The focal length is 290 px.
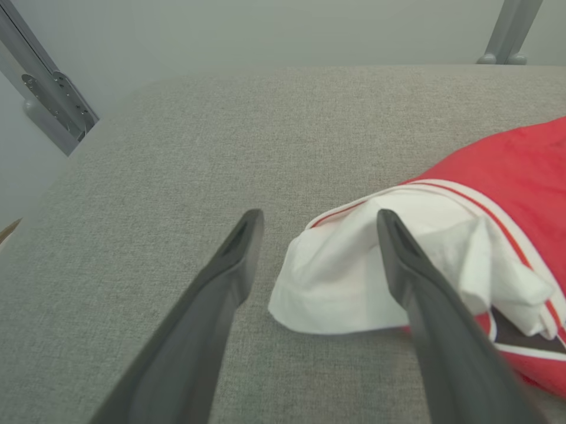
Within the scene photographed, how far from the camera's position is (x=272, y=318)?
169 mm

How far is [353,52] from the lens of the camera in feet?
1.908

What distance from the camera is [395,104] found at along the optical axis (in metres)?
0.266

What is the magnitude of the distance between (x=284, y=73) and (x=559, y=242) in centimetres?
30.4

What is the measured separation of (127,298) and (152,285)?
0.056 ft

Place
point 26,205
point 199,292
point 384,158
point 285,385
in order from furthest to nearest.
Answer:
point 26,205 > point 384,158 > point 285,385 > point 199,292

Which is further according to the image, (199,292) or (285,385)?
(285,385)

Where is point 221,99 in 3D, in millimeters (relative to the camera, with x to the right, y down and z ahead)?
(-66, -121, 313)

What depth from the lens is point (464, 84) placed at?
278 mm

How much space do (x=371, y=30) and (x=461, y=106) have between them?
391 millimetres

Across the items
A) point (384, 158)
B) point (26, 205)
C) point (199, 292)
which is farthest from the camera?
point (26, 205)

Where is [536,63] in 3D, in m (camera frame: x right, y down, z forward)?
(0.545, -0.322, 0.545)

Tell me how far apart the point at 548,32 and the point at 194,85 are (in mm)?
683

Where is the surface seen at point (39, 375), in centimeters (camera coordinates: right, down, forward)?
(-14.2, 9.6, 17.6)

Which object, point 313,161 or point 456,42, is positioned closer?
point 313,161

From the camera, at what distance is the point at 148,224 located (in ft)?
0.735

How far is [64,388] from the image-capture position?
169mm

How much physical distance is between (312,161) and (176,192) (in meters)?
0.112

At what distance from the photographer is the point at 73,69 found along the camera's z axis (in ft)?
2.269

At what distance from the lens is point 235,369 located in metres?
0.158

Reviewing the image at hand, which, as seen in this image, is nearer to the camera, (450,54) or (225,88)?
(225,88)

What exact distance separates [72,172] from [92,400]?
214mm

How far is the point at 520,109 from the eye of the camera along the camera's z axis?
0.239 metres
